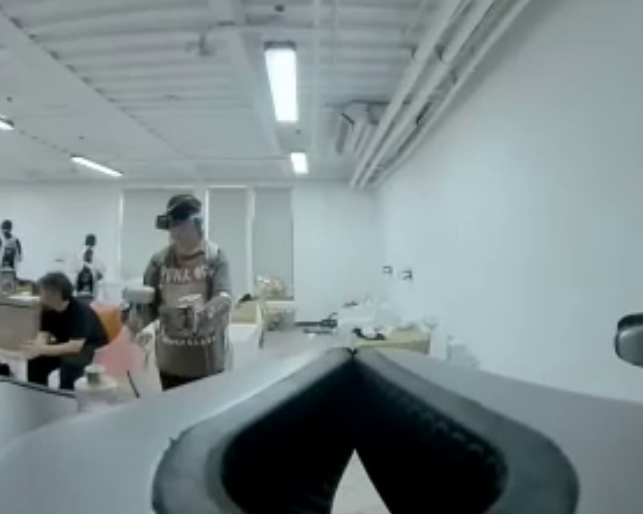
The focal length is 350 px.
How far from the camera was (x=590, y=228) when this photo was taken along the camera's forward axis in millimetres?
1221

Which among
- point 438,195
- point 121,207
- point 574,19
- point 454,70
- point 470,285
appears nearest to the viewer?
point 574,19

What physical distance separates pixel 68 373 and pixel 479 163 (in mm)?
3429

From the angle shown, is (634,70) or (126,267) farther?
(126,267)

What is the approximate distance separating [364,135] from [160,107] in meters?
2.187

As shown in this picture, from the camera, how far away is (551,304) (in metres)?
1.550

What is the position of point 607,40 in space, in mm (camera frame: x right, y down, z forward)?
(1097, -775, 899)

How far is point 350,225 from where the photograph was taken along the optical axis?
4637 mm

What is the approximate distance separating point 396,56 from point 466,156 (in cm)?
94.4

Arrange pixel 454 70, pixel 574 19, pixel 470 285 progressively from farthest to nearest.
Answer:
pixel 470 285 → pixel 454 70 → pixel 574 19

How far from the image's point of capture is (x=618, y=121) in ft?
3.142

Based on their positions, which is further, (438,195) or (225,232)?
(225,232)

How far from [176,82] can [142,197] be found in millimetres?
1992

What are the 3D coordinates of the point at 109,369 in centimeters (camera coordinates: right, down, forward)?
(-175.3, 99.2, 274.3)

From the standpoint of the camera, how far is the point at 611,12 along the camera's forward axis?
2.715 feet

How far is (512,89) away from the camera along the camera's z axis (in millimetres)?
1634

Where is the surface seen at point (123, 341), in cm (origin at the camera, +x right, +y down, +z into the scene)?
(-174.2, 79.9, 296.2)

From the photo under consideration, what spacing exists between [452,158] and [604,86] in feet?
5.442

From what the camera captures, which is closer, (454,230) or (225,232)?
(454,230)

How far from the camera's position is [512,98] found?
5.412 ft

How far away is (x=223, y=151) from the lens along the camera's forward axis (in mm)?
4236

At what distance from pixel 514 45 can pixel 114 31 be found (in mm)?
2571

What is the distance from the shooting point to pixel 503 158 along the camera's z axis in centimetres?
186.4
